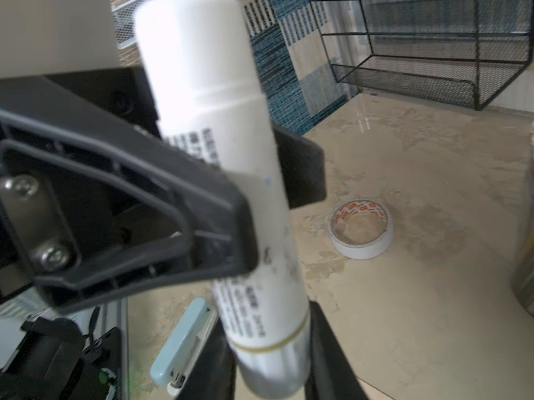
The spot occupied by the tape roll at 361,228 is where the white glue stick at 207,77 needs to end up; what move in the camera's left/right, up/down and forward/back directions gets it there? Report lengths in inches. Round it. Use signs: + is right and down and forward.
[6, 4, 14]
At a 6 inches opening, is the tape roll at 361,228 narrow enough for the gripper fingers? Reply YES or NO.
YES
